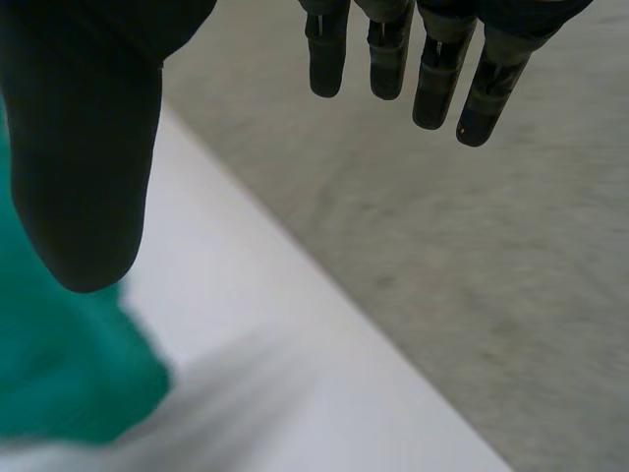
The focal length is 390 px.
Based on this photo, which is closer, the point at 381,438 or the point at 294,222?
the point at 381,438

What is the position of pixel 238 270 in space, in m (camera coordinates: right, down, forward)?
(-0.107, 0.056, 0.570)

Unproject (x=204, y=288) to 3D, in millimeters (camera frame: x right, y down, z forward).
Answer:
(-137, 72, 502)

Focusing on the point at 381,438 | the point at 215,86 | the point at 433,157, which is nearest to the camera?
the point at 381,438

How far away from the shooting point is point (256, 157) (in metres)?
0.782

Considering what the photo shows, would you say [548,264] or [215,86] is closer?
[548,264]

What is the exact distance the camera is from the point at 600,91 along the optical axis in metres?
0.531

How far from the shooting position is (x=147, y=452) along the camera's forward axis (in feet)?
1.136

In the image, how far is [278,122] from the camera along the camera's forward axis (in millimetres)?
755

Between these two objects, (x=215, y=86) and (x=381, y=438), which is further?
(x=215, y=86)

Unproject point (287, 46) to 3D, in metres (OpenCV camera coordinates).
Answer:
(-0.045, -0.354, 0.734)

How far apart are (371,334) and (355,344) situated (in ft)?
0.196

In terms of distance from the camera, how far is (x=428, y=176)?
642 millimetres

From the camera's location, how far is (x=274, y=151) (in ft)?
2.502

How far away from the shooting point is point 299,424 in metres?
0.439

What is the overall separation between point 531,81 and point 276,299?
1.627ft

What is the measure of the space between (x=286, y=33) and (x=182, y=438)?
0.686m

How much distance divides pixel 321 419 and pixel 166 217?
0.346m

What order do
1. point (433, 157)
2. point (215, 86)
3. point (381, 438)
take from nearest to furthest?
point (381, 438) < point (433, 157) < point (215, 86)

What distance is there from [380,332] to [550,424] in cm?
28.9

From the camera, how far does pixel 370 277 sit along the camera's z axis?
69.8 cm

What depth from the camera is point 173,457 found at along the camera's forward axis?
352 mm

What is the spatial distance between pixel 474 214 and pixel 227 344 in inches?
16.67
